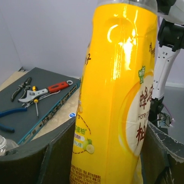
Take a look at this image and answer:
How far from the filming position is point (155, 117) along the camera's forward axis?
0.668 metres

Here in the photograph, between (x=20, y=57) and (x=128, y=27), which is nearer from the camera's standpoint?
(x=128, y=27)

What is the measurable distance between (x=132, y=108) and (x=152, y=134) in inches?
0.99

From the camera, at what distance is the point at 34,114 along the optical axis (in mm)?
720

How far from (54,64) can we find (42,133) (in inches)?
18.78

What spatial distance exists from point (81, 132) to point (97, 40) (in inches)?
2.15

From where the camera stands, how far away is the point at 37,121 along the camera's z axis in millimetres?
695

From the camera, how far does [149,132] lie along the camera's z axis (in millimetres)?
106

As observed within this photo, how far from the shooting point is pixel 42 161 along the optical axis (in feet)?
0.114

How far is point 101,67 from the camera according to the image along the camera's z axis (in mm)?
93

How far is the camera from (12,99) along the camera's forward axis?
79.2 centimetres

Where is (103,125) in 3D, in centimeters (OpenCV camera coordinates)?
(0.7, 1.9, 9.3)

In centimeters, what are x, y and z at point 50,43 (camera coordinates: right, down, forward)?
(-22.1, -26.4, 95.2)

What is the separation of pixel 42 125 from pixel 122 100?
674mm

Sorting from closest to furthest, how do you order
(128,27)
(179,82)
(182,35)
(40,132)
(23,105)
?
(128,27) → (182,35) → (40,132) → (23,105) → (179,82)

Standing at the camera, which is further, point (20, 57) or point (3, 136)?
point (20, 57)

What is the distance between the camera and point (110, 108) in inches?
3.60

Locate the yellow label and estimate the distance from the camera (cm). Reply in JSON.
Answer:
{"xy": [117, 88], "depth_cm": 9.1}
